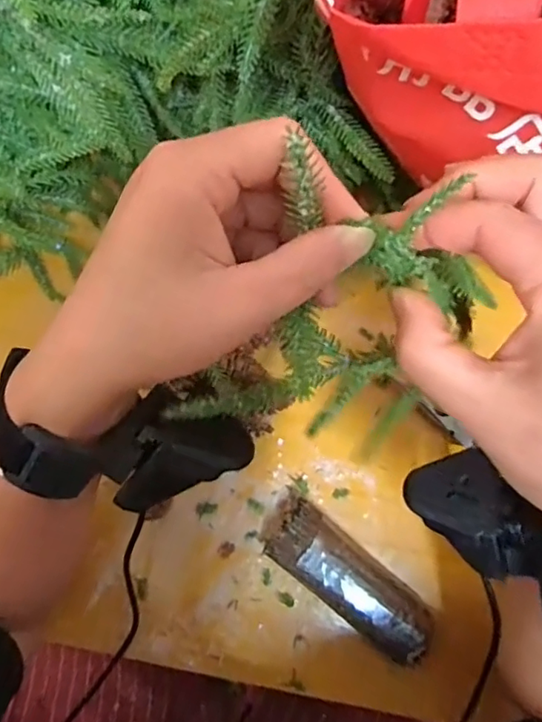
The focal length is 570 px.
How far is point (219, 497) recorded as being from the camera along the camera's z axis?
368 millimetres

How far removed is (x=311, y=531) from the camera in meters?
0.343

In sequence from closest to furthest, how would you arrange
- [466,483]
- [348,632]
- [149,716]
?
[466,483] → [348,632] → [149,716]

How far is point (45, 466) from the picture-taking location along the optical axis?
0.216 m

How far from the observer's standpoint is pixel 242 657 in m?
0.359

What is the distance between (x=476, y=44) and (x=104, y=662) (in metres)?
0.375

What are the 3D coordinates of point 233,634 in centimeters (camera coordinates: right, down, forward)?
(-2.3, 17.0, 36.0)

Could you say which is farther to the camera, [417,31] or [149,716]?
[149,716]

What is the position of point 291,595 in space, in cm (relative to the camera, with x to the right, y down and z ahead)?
(1.2, 14.7, 36.2)

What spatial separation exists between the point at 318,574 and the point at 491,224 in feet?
0.794

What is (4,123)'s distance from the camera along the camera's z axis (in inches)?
14.55

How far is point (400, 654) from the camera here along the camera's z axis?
335 millimetres

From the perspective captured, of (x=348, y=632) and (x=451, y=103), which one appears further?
(x=348, y=632)

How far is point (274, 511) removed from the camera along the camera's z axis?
368mm

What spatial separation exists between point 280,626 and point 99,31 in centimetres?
35.9

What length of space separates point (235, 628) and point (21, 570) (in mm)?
146

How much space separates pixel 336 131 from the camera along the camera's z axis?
1.044ft

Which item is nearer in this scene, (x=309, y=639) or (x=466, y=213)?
(x=466, y=213)

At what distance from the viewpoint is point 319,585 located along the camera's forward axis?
339mm

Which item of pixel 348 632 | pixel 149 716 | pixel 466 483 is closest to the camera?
pixel 466 483

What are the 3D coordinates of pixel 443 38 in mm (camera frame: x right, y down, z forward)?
(57, -107, 184)

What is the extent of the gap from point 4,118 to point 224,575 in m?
0.331

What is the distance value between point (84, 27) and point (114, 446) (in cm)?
21.7
